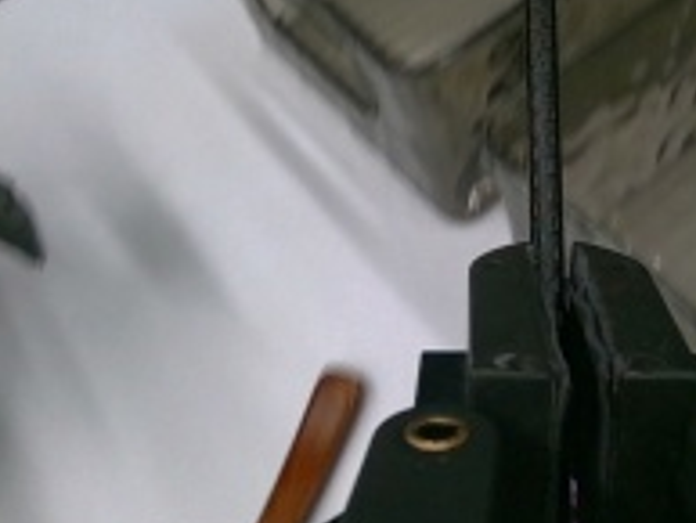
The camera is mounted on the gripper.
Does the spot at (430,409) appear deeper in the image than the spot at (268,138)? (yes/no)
no
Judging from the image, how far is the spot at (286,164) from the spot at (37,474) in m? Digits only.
0.140
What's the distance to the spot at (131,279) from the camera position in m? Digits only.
0.311
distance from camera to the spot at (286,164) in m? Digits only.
0.319
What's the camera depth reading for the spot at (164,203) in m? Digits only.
0.328
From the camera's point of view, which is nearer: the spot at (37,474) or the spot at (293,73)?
spot at (37,474)
